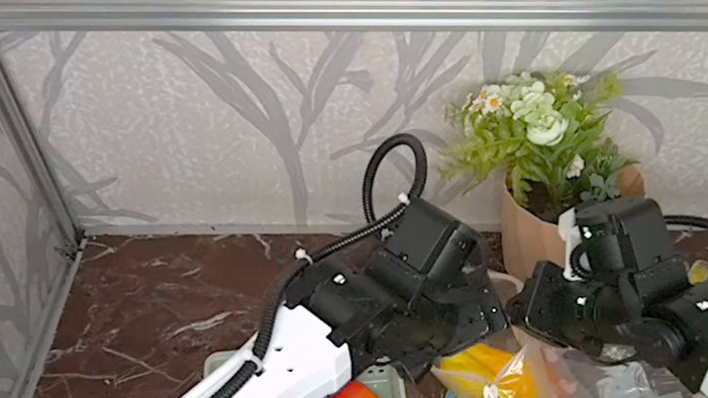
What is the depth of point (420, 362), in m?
0.708
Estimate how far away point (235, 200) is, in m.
1.230
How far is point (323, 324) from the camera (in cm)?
52.8
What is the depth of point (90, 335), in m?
1.100
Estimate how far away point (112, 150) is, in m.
1.145
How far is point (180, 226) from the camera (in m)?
1.276
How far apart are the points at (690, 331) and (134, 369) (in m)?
0.785
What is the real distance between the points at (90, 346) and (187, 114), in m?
0.370
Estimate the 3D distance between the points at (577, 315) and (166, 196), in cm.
78.9
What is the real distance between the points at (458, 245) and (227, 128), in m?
0.639
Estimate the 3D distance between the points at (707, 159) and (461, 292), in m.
0.679
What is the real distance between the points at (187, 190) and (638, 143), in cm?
72.2
